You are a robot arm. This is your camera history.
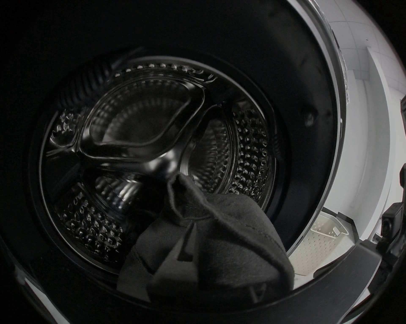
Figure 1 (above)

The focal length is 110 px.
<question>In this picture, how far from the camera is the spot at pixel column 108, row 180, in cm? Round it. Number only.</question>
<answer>25</answer>
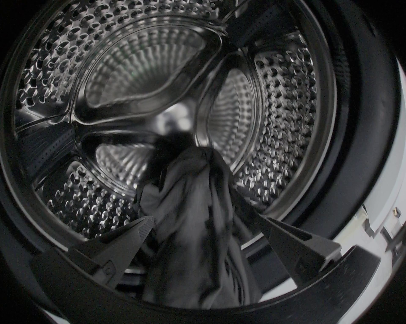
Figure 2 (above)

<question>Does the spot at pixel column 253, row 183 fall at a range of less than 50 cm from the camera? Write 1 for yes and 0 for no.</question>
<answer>1</answer>
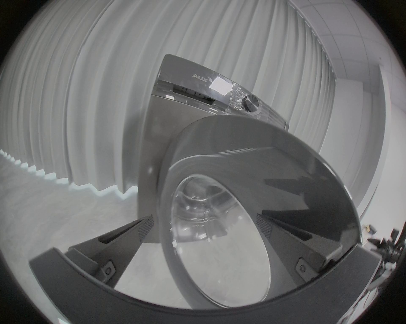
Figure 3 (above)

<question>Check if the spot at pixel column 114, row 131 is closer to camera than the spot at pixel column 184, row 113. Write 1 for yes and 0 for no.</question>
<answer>0</answer>
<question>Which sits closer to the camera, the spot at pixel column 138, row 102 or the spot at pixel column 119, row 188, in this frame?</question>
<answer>spot at pixel column 138, row 102</answer>
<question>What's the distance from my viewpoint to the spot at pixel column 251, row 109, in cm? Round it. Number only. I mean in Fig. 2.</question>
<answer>30</answer>
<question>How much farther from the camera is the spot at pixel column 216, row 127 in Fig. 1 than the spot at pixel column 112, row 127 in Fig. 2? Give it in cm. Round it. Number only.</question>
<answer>19</answer>
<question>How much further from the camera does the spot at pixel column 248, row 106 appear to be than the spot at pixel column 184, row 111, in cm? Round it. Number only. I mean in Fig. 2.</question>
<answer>10</answer>
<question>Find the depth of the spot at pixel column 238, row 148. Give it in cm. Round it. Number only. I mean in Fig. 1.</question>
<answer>35</answer>
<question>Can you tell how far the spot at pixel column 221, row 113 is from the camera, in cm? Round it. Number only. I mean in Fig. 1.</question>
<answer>33</answer>
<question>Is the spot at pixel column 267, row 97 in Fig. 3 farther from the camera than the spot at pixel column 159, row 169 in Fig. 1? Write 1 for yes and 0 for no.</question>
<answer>1</answer>
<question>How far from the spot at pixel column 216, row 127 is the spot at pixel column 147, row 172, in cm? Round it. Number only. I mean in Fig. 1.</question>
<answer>26</answer>
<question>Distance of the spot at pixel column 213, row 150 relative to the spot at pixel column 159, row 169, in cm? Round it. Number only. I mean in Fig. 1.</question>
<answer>21</answer>
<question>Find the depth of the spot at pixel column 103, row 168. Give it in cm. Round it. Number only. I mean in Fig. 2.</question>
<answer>21</answer>
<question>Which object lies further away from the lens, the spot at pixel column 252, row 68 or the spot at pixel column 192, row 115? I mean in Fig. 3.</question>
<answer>spot at pixel column 252, row 68</answer>
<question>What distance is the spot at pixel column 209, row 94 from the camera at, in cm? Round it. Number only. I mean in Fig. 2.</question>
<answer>21</answer>
